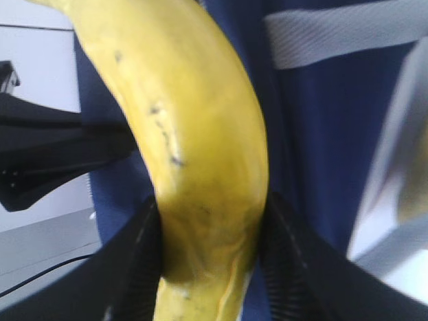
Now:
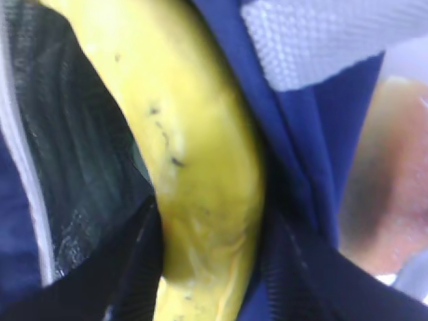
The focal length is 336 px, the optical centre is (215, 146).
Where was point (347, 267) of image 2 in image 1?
on the gripper
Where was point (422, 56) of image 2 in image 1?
out of view
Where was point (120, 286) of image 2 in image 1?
on the gripper
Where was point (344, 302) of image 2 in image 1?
on the gripper
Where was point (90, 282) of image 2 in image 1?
on the gripper
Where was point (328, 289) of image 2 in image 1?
on the gripper
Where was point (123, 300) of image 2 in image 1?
on the gripper
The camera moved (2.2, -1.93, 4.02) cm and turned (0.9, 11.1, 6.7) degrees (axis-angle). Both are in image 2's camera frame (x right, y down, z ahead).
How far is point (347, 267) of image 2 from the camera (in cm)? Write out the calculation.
Match in image 1: it moves with the camera, so can't triangulate
Depth by eye ≈ 7.5 cm
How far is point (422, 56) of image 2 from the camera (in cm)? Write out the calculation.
Match in image 1: out of view, so can't triangulate
Depth by eye ≈ 18.0 cm
